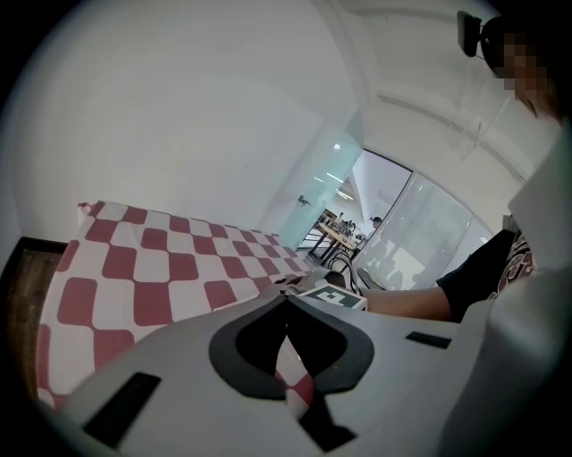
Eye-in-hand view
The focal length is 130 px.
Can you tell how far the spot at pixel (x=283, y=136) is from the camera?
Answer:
Maybe 105 cm.
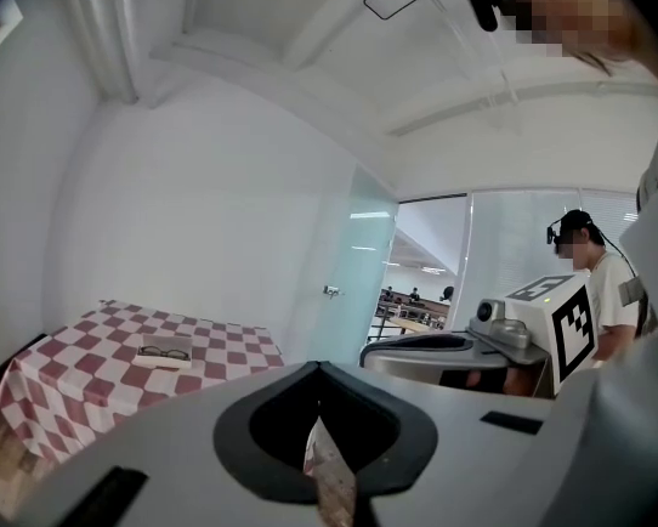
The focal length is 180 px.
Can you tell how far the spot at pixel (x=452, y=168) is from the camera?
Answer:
Maybe 185 cm.
